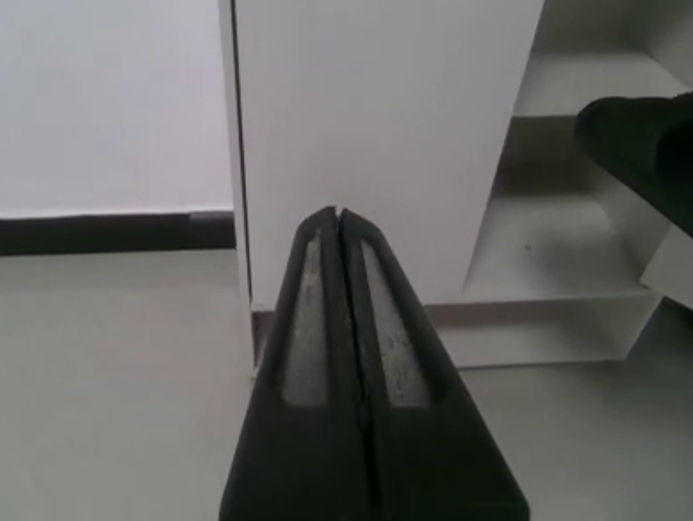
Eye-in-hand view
> is the surface at (123,509) closer than 1300 millimeters to the camera
True or false?
True
> Taking depth into account, what's the distance between the surface at (123,509) and the surface at (25,93)?
Approx. 460 millimeters
> i need the depth for the surface at (228,88)
Approx. 409 millimeters
> Is it the surface at (266,181) or the surface at (36,207) that's closer to the camera?
The surface at (266,181)
> Would you say the surface at (25,93) or the surface at (337,63) is farther from the camera?
The surface at (25,93)
> For this image, determine the depth of the surface at (595,504).
Approx. 619 millimeters
